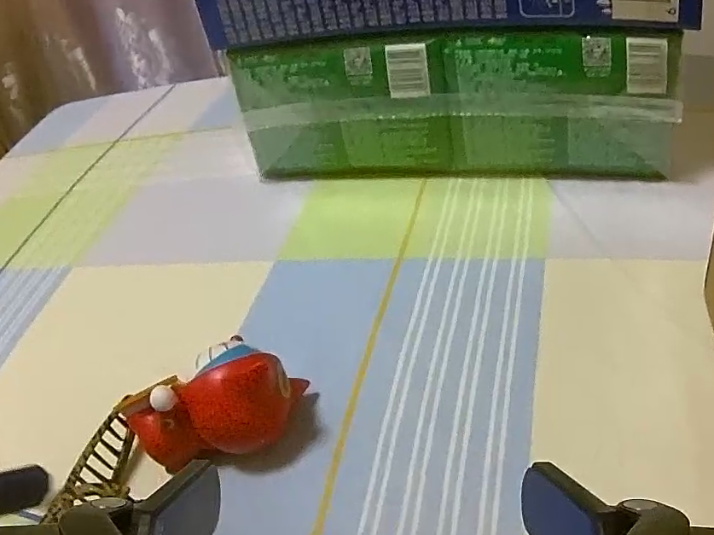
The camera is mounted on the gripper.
Moving the red toy away from the photo's centre by pushing: which side is the pusher on, right or left? -> Right
After mirroring the image top-to-bottom, is the red toy on the left or right side? -> Left
